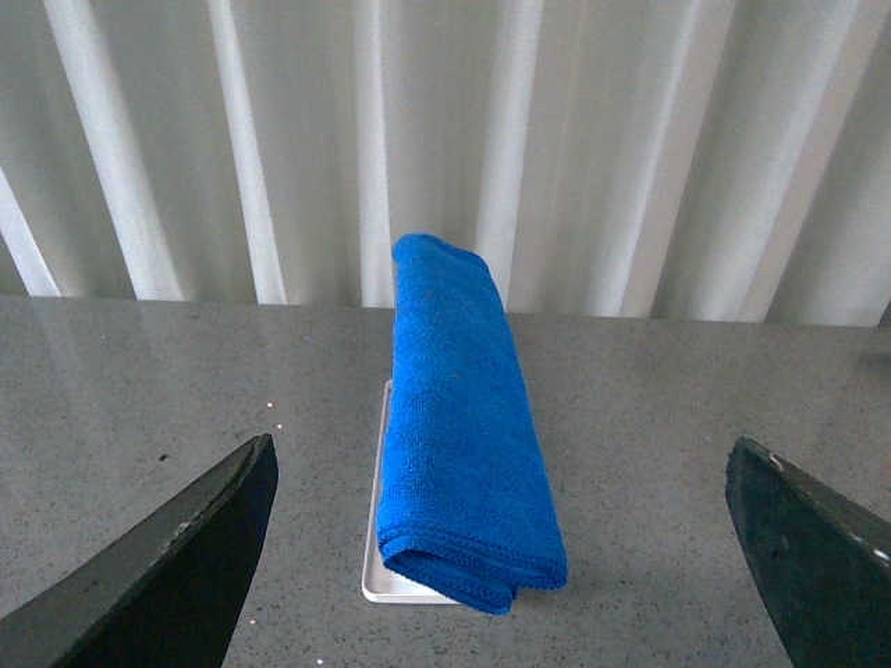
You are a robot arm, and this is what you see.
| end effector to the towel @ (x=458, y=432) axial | 7.4 inches |
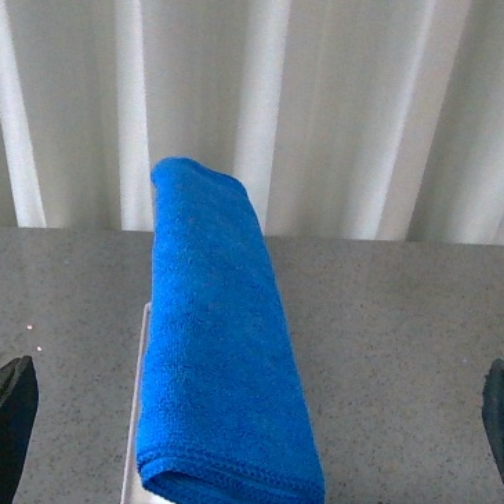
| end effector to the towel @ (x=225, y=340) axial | 7.8 inches |
